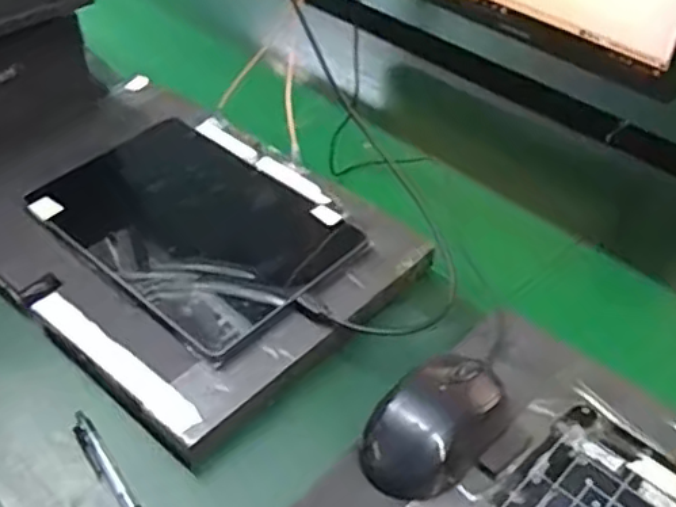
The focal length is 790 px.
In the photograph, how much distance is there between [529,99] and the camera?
883 mm

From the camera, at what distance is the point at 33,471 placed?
1.680 feet

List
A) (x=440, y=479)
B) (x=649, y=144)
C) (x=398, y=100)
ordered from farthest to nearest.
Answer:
1. (x=398, y=100)
2. (x=649, y=144)
3. (x=440, y=479)

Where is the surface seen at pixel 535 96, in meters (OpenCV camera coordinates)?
(0.219, -0.173, 0.880)

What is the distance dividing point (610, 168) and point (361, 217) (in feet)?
1.11

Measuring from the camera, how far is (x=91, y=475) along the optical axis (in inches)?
20.25

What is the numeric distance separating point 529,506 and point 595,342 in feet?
0.63

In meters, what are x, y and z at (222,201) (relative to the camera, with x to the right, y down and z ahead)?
(-0.096, -0.043, 0.653)

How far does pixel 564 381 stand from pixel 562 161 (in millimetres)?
391

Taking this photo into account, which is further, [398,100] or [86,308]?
[398,100]

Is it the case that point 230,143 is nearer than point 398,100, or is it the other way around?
point 230,143

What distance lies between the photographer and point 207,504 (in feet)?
1.65

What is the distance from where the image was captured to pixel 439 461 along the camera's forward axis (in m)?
0.48

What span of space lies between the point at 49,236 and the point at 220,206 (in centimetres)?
13.9

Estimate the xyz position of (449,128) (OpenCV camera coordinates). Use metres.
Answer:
(0.131, -0.148, 0.934)

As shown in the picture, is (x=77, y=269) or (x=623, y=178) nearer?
(x=77, y=269)

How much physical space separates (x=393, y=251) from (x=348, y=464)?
0.660 ft

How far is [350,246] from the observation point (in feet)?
2.06

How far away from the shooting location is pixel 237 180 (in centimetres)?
66.8

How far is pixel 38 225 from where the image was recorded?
64.0 cm

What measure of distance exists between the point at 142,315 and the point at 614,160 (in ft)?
1.74

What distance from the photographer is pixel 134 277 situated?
0.60 meters

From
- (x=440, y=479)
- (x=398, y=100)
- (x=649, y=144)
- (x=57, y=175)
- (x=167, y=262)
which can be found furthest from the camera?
(x=398, y=100)
